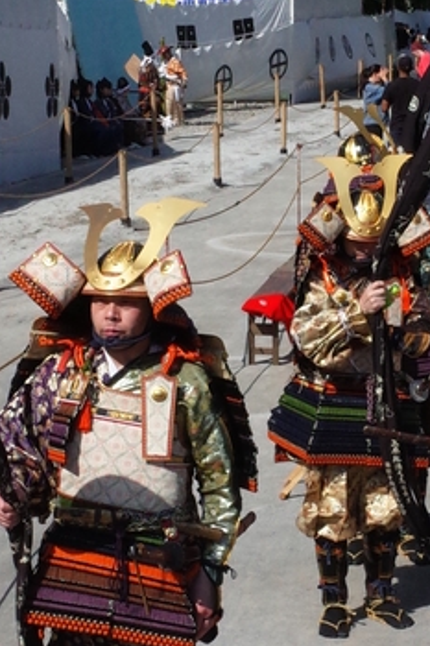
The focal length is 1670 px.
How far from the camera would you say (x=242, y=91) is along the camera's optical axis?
33.0 metres

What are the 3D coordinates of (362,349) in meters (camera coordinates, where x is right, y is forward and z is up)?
(0.61, 6.93, -0.11)

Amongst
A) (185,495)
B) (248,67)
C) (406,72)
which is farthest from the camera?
(248,67)

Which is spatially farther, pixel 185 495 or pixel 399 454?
pixel 399 454

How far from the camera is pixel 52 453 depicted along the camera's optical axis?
4816 mm

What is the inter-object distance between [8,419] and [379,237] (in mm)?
2372

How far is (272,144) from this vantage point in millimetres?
25571

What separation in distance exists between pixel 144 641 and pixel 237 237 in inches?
496

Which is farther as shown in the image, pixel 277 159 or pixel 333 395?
pixel 277 159

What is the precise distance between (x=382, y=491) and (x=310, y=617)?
2.06ft

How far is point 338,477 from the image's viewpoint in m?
6.93

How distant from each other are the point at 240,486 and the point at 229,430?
0.59 ft

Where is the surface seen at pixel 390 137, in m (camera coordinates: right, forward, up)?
(1.17, 11.11, 1.24)

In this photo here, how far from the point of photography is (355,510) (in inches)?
274

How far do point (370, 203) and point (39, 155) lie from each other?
1523 cm

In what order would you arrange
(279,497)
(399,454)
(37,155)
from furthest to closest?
1. (37,155)
2. (279,497)
3. (399,454)

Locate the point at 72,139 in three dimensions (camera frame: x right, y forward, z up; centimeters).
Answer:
(-196, 2335, 254)

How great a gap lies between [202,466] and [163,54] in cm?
2452

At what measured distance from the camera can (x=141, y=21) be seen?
2845 centimetres

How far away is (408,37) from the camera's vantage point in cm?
4543

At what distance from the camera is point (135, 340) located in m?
4.84

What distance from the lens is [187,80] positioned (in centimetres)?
3009
